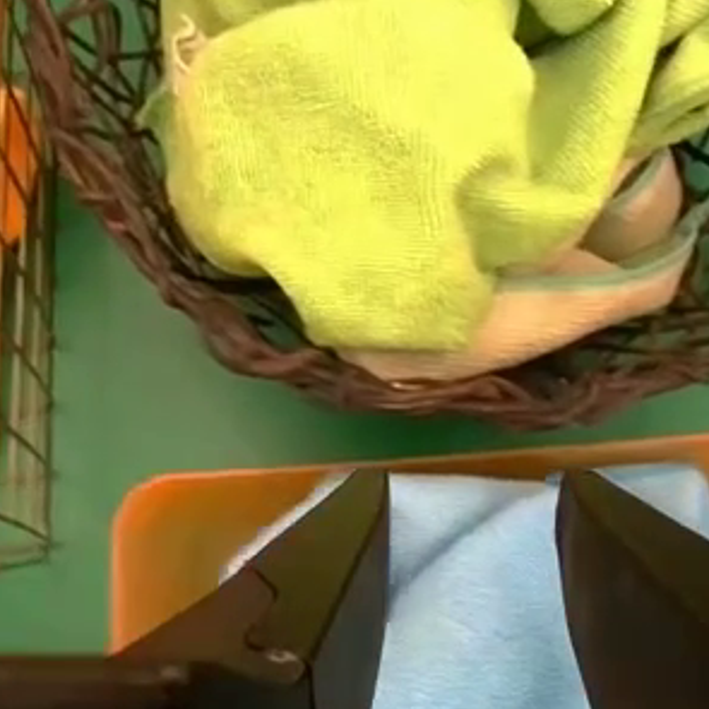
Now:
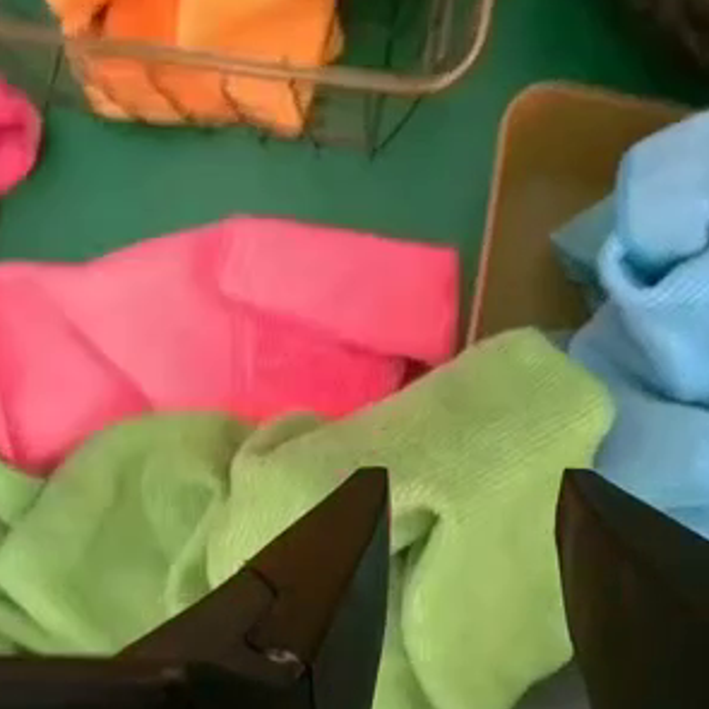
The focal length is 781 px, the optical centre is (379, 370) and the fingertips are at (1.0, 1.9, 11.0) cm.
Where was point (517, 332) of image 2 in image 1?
out of view
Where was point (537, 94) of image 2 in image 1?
[153, 487]
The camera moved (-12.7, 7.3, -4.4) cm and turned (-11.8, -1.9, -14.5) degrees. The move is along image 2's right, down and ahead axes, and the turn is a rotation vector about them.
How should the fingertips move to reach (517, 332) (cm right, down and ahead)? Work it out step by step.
Same point in image 1: out of view, so can't triangulate
Estimated depth ≈ 26.2 cm
Right of the camera = (x - centre x) * depth / focal length = (517 - 379) * 26.2 / 781 = 4.6 cm
Down from the camera = (y - centre y) * depth / focal length = (332 - 370) * 26.2 / 781 = -1.3 cm
From the fingertips = (right, down, depth) - fingertips = (4.6, -1.3, 26.2) - (1.0, 1.9, 11.0) = (3.6, -3.2, 15.2) cm
If I closed now, would that point be between the fingertips? no
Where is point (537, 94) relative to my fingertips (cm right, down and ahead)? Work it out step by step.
Same point in image 1: (153, 487)
Lens distortion: small
Without the rotation = (153, 487) rotated by (11.8, 1.9, 14.5) degrees = (179, 270)
Parallax in x = 179 - 537 = -358 px
Pixels from centre = 179 - 379 = -200 px
Depth = (focal length * move right - pixels from centre * move ahead) / parallax = (781 * (-12.7) - (-200) * (-4.4)) / (-358) = (-9918.7 - 880) / (-358) = -10798.7 / (-358) = 30.2 cm
Right of the camera = (x - centre x) * depth / focal length = (537 - 379) * 30.2 / 781 = 6.1 cm
Down from the camera = (y - centre y) * depth / focal length = (94 - 370) * 30.2 / 781 = -10.7 cm
From the fingertips = (right, down, depth) - fingertips = (6.1, -10.7, 30.2) - (1.0, 1.9, 11.0) = (5.1, -12.6, 19.2) cm
If I closed now, would that point be between the fingertips? no
